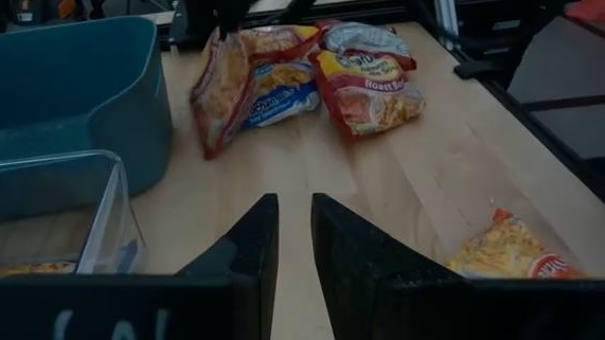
Operator: How broad is the red-brown packet near (221, 91)?
Robot: 6 centimeters
Operator: how long is the red-brown packet near (221, 91) actually, not in the image
Robot: 13 centimeters
Operator: How far is the yellow-and-blue noodle packet near (288, 96) from the red-brown packet near (221, 91)?
Robot: 8 centimeters
